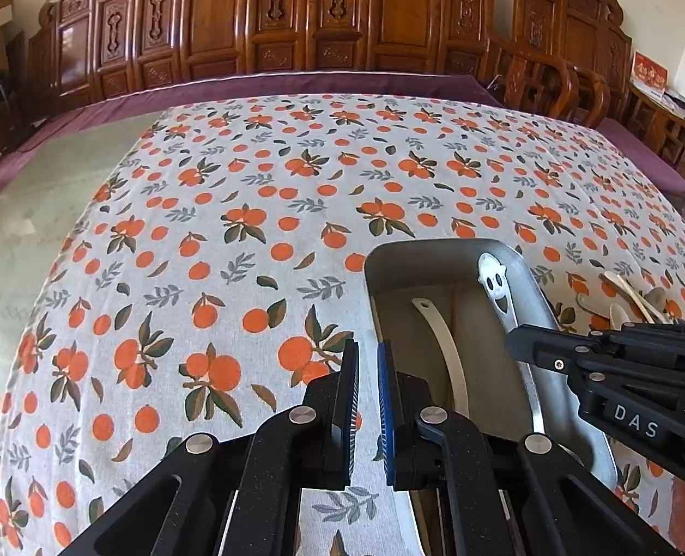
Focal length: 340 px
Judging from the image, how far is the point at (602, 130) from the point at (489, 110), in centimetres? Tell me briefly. Straight-line distance, the point at (602, 130) to the point at (489, 110): 73.6cm.
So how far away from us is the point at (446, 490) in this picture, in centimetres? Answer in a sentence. The camera sees the point at (446, 490) at a depth of 6.1cm.
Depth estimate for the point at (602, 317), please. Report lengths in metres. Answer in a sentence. Relative to the camera, the point at (602, 317) sits at a depth of 0.252m.
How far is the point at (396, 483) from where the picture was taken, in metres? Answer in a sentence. The point at (396, 483) lies at roughly 0.068m from the camera.
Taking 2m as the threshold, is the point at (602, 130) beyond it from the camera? no
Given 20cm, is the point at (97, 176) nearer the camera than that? no
